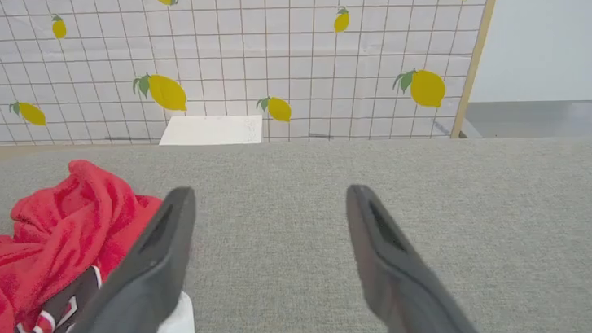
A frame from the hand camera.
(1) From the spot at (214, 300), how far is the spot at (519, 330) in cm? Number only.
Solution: 18.1
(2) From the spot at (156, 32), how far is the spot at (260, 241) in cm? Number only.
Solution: 67.7
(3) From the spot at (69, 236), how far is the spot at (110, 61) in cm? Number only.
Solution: 73.6
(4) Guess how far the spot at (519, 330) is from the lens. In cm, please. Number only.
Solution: 23.8
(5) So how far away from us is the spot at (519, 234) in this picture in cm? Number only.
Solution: 30.6
